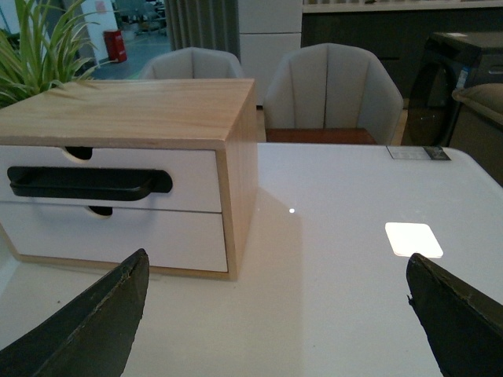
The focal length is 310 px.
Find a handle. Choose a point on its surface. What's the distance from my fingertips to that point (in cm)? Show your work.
Where the fingertips would meet: at (276, 262), depth ≈ 10.0 cm
Handle: at (87, 183), depth ≈ 34.3 cm
Ahead = object depth - fingertip depth = 34.3 - 10.0 = 24.3 cm
Right of the fingertips ≈ -18.9 cm
Down from the fingertips ≈ -3.2 cm
Distance = sqrt(ahead^2 + right^2 + down^2) = sqrt(24.3^2 + (-18.9)^2 + (-3.2)^2) = 31.0 cm
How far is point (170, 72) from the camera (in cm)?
112.3
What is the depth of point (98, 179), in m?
0.35
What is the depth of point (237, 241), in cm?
41.4
